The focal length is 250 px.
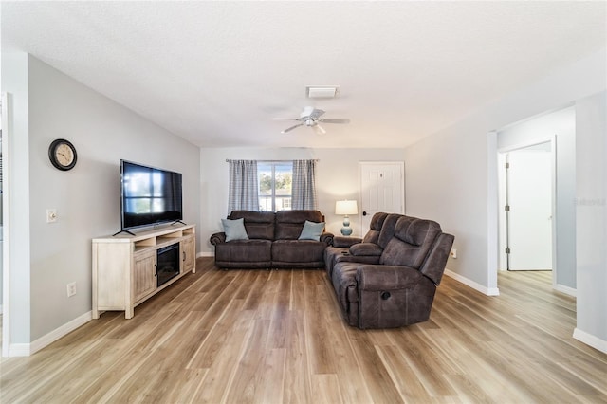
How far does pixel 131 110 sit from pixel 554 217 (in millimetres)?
5857

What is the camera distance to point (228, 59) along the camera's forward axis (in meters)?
2.07

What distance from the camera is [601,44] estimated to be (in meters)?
1.94

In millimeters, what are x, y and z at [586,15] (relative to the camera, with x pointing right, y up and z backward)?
(1841, 1212, -1634)

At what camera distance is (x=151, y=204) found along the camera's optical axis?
11.0 ft

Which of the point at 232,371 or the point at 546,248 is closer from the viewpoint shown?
the point at 232,371

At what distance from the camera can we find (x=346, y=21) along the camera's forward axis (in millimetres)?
1643

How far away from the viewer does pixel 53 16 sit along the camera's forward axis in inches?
64.2

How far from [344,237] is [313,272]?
0.81 m

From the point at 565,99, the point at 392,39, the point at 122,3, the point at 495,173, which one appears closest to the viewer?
the point at 122,3

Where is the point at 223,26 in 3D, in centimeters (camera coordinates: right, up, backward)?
(-54, 118, -168)

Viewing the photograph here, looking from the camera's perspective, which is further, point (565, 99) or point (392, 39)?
point (565, 99)

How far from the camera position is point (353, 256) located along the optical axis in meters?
3.29

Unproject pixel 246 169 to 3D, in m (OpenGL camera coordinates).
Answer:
(-1.25, 0.71, -5.46)

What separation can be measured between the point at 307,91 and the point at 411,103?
1.33m

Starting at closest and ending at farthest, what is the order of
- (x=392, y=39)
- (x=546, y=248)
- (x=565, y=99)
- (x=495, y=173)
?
(x=392, y=39) < (x=565, y=99) < (x=495, y=173) < (x=546, y=248)

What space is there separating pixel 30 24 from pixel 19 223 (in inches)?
58.1

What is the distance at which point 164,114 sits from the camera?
3414mm

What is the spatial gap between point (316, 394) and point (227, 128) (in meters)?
3.70

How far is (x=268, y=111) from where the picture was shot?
129 inches

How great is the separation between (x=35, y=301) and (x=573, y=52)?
4818 mm

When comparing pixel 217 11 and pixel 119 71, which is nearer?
pixel 217 11

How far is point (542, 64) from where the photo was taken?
2209 mm
